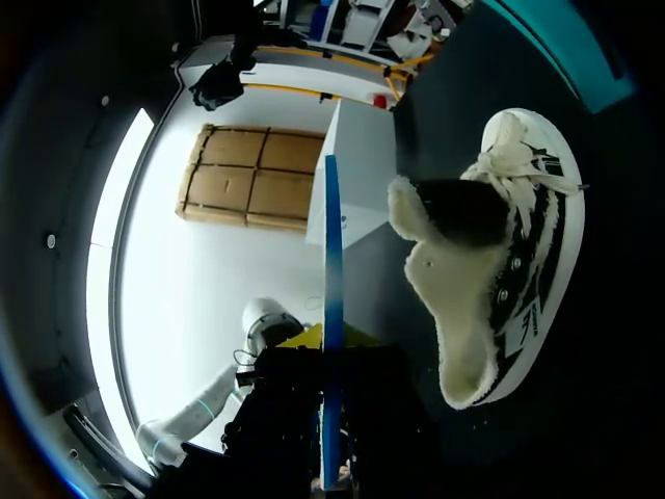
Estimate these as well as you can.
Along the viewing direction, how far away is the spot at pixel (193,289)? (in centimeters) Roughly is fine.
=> approximately 137 cm
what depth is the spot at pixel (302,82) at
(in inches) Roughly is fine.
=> approximately 68 in
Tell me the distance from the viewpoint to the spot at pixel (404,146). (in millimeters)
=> approximately 407 mm
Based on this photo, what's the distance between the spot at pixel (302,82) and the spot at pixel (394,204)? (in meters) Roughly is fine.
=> approximately 2.30 m
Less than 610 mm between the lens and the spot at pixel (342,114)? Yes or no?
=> yes
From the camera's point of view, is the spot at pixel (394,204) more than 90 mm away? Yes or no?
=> yes
